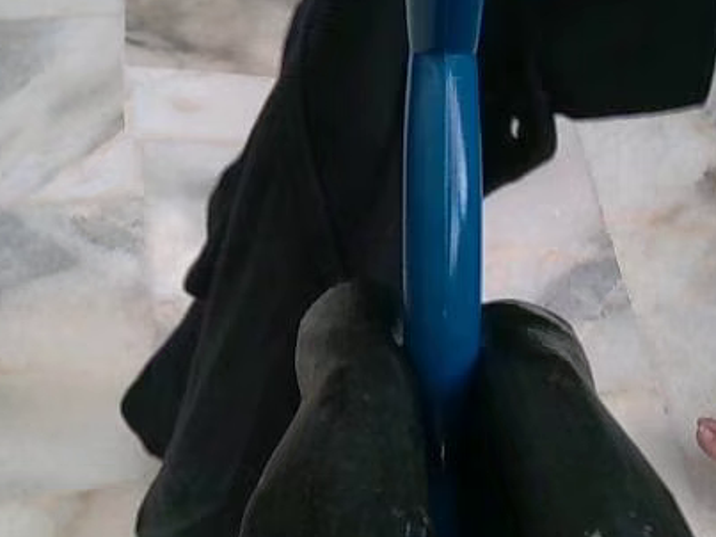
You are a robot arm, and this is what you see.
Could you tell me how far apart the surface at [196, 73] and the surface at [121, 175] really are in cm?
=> 19.1
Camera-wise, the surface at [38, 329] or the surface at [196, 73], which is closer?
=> surface at [38, 329]
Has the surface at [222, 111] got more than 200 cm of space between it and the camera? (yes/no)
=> No.
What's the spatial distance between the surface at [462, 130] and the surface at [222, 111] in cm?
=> 95.0
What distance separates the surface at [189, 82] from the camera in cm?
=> 101.0
